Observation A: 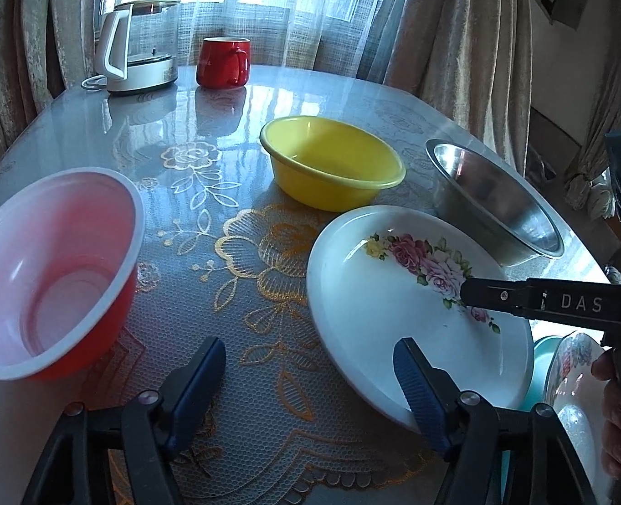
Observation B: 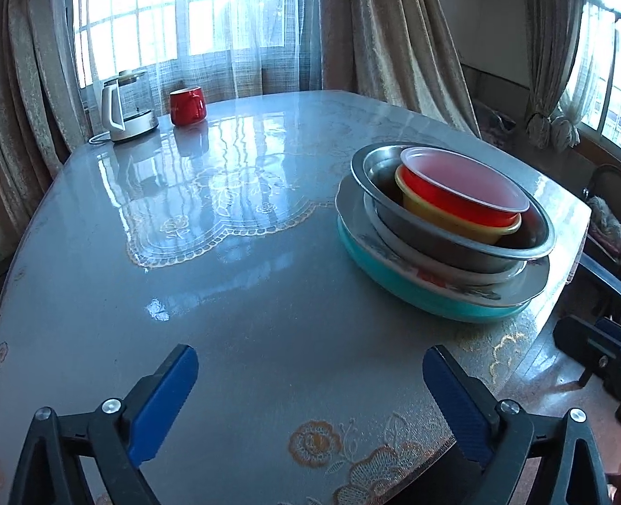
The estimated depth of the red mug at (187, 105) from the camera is 54 centimetres.
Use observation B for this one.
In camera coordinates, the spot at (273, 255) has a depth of 23 centimetres.
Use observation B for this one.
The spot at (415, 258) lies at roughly 17 centimetres from the camera.
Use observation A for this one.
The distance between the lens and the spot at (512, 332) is 14 centimetres.
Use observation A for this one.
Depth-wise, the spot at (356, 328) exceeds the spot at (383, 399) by 5 centimetres.
